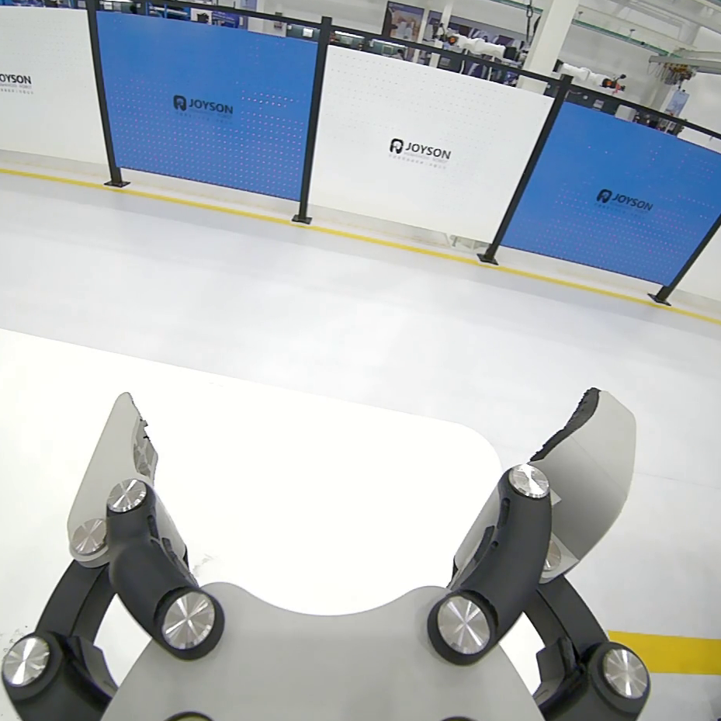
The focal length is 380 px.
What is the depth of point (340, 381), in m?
1.54
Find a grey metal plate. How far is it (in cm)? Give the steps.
Pixel: (341, 701)
Endpoints: (121, 685), (524, 685)
Size in pixels = 524 - 121 = 403 px
Physical size ~ 6.0 cm
Distance = focal length * physical size / size in pixels = 380 * 6.0 / 403 = 5.7 cm
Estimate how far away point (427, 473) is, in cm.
41.3
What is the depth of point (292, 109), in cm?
228.3
